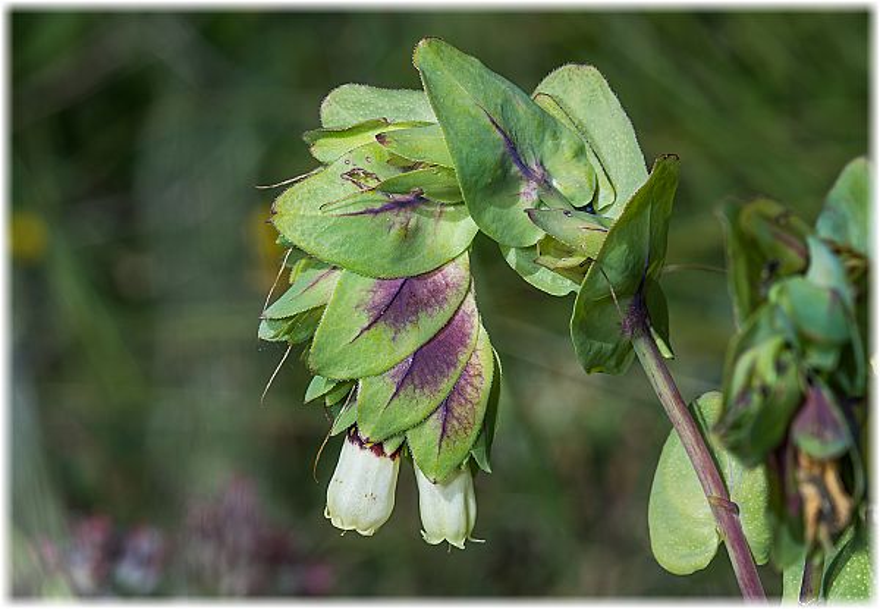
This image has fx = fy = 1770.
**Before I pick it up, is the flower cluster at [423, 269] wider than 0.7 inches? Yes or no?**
Yes.

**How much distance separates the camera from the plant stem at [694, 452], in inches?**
Roughly 8.2 inches from the viewpoint.

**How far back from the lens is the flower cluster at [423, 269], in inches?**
Roughly 8.6 inches.

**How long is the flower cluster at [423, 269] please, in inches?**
Somewhere around 2.5 inches.

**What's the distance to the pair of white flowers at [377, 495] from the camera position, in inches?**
It's roughly 9.4 inches from the lens.

